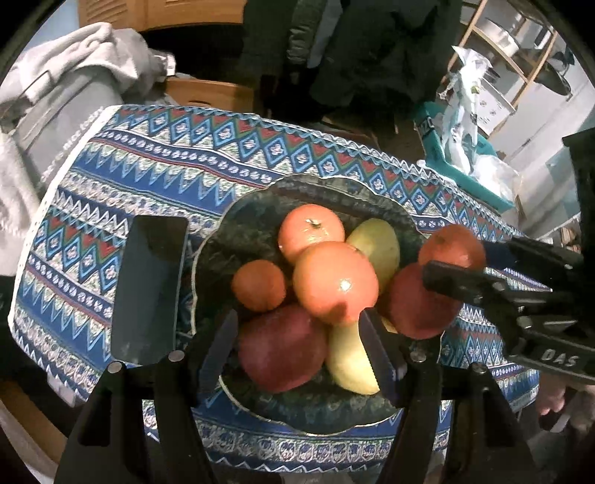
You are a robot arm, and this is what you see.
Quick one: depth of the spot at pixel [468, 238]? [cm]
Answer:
11.7 centimetres
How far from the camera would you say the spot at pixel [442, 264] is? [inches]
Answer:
4.1 inches
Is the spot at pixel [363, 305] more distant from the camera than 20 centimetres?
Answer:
No
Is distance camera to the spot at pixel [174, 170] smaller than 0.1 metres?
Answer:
No
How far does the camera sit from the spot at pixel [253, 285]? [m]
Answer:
0.183 metres
